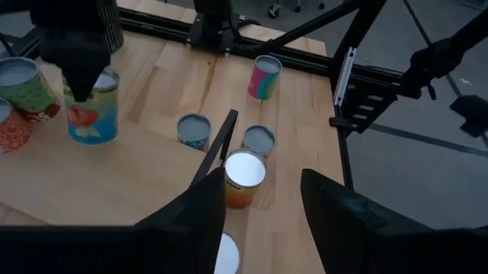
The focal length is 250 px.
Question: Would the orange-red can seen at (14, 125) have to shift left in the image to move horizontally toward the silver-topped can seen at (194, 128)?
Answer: no

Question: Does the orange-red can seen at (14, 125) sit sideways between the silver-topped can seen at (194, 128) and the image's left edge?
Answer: yes

